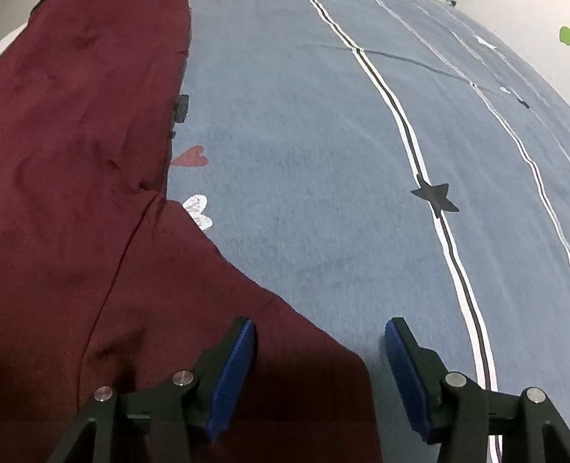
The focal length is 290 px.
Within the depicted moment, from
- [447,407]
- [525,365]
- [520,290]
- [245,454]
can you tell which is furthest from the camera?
[520,290]

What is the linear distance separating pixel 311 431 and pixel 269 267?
0.071 metres

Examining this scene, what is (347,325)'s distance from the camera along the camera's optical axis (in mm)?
116

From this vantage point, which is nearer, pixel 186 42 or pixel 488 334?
pixel 488 334

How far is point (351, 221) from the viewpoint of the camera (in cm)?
13.9

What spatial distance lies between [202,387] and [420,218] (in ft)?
0.437

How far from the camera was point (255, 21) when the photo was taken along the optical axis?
0.848ft

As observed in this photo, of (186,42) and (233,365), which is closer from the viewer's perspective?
(233,365)

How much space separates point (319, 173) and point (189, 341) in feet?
0.341

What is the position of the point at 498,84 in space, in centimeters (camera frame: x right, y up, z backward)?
(30.6, 22.9, -29.7)

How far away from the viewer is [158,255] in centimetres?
11.6

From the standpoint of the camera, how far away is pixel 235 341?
0.093 metres

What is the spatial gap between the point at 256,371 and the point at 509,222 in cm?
18.5

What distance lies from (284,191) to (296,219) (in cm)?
1.7

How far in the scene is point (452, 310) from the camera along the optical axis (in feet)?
0.397

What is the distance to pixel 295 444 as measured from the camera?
0.292 feet

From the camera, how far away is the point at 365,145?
16.5cm

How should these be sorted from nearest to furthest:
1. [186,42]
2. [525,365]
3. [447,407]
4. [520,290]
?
[447,407] < [525,365] < [520,290] < [186,42]

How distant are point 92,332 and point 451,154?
0.784ft

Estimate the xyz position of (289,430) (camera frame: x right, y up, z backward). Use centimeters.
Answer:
(0.0, -7.6, -9.2)

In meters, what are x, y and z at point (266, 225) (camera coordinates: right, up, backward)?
(-0.008, 0.003, -0.133)

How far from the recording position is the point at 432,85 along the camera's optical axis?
231 millimetres
